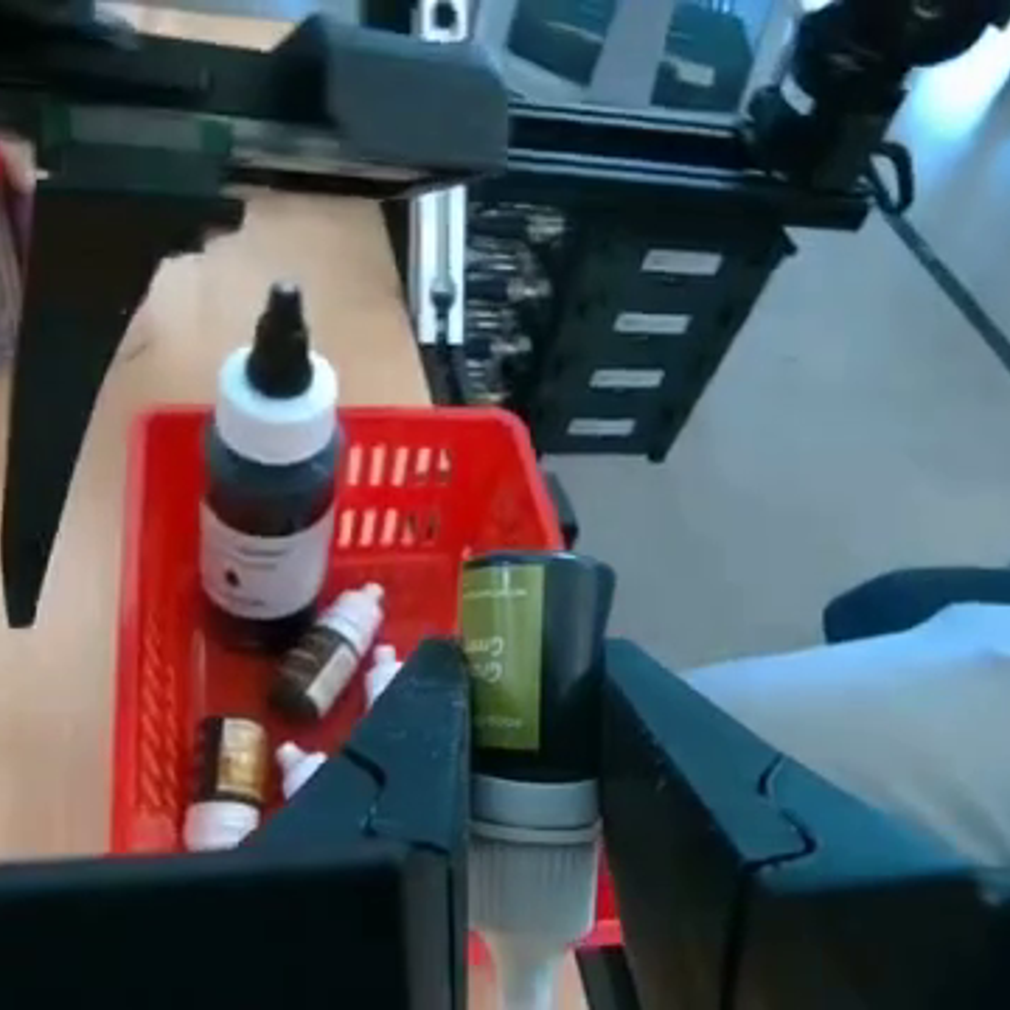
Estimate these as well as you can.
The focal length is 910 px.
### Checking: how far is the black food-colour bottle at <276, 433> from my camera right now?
The black food-colour bottle at <276, 433> sits about 205 millimetres away.

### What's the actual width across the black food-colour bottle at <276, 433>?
Somewhere near 30 millimetres.

